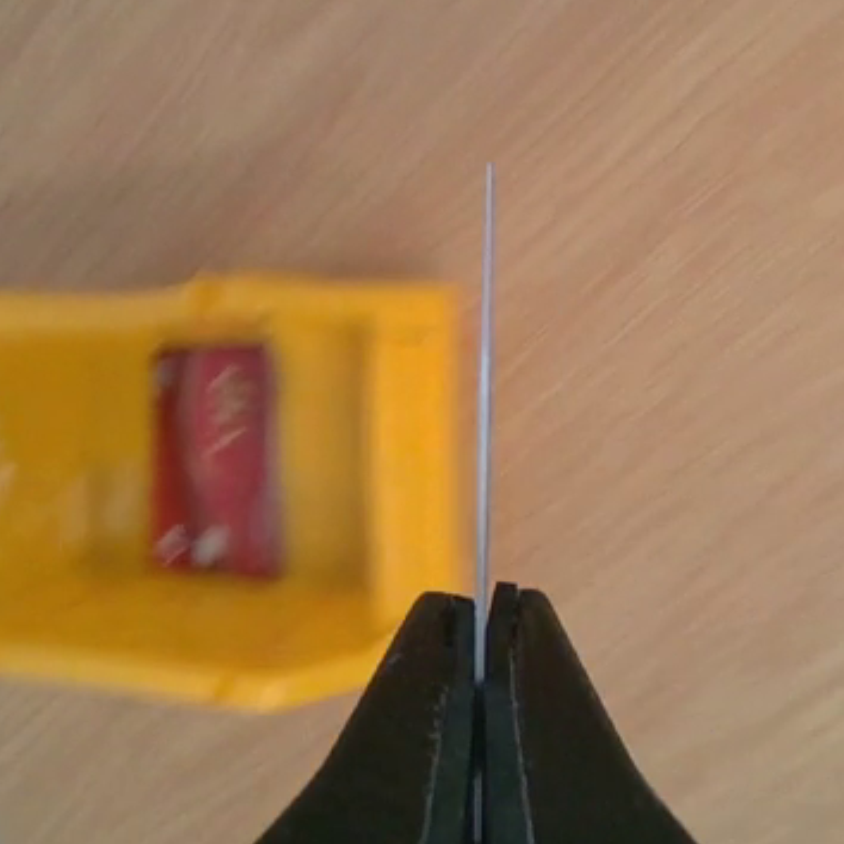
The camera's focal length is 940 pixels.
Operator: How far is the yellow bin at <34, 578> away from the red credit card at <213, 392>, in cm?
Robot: Looks like 9.4 cm.
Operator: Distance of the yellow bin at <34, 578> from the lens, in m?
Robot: About 0.341 m.
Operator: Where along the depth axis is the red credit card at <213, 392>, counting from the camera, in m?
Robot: 0.348 m from the camera.
